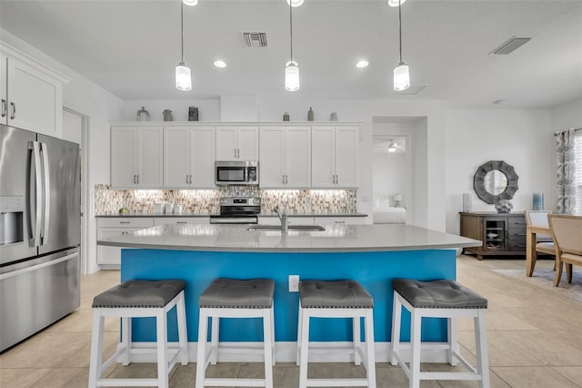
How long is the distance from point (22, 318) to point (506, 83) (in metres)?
6.48

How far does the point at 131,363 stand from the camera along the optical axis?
208 centimetres

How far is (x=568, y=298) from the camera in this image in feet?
11.2

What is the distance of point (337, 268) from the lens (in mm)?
2070

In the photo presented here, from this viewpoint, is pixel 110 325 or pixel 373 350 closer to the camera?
pixel 373 350

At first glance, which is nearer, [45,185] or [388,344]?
[388,344]

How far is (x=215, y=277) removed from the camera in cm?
206

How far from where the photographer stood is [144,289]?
1762 millimetres

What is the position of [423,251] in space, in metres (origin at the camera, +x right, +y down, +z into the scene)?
(0.94, 0.41, 2.09)

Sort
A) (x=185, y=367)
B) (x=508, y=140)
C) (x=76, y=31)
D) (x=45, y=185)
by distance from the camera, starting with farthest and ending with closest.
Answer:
(x=508, y=140) > (x=76, y=31) > (x=45, y=185) > (x=185, y=367)

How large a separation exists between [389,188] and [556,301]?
7.47 m

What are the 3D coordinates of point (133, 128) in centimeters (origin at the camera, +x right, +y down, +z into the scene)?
(-261, -107, 487)

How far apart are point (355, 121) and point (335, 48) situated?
1.87m

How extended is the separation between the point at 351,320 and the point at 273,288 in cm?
68

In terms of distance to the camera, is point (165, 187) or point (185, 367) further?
point (165, 187)

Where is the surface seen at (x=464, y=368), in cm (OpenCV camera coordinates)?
(119, 120, 203)

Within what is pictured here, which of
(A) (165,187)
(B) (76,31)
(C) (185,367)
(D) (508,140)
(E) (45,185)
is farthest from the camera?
(D) (508,140)

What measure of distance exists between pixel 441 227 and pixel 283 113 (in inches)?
139

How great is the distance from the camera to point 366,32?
305 cm

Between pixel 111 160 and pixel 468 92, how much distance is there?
19.8 feet

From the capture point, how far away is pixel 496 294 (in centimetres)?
355

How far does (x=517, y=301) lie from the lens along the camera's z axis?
3.31m

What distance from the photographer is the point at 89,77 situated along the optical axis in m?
4.23
